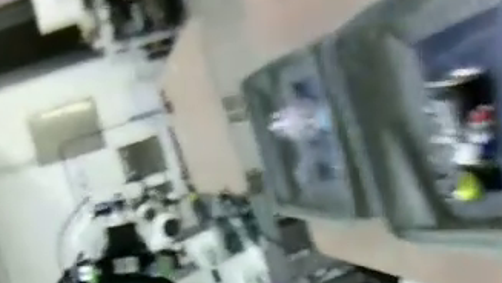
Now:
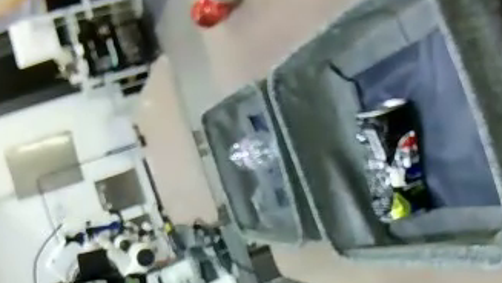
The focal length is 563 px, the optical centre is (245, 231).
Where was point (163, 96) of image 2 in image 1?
[192, 61]
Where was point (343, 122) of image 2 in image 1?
[405, 91]
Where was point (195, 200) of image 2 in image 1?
[223, 169]
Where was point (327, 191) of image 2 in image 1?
[385, 166]
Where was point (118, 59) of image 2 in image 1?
[143, 24]
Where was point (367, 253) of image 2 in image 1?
[429, 236]
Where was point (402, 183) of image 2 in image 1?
[474, 161]
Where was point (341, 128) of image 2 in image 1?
[403, 98]
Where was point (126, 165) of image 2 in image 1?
[149, 131]
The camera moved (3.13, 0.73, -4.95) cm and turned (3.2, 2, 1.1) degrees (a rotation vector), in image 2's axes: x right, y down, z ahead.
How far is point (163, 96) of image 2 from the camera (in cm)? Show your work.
Match in image 1: (192, 61)
Lens distortion: too large to triangulate
Depth by eye ≈ 202.6 cm
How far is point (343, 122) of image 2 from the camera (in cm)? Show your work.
Match in image 1: (405, 91)
Lens distortion: too large to triangulate
Depth by eye ≈ 61.0 cm
